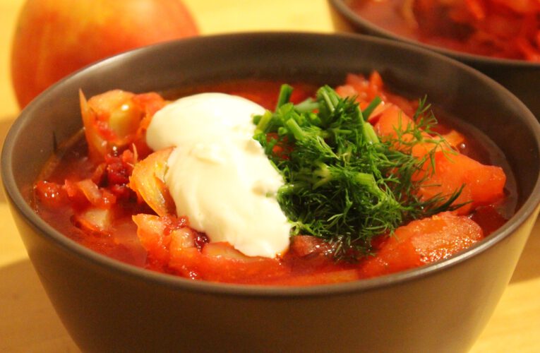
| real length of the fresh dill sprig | 5.6 cm. |
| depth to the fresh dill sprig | 27.8 cm. |
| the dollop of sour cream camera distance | 28.5 cm. |
